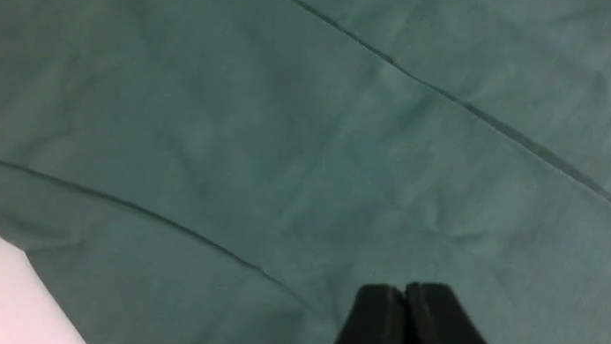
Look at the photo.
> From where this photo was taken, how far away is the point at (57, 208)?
approximately 35.9 centimeters
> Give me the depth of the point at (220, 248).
approximately 33.7 centimeters
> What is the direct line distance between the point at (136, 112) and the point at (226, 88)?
approximately 4.1 centimeters
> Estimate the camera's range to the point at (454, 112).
approximately 31.6 centimeters
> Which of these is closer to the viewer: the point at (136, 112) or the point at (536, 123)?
the point at (536, 123)
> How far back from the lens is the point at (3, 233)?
approximately 36.5 centimeters
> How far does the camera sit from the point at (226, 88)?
approximately 34.2 centimeters
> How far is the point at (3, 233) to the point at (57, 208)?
approximately 2.7 centimeters
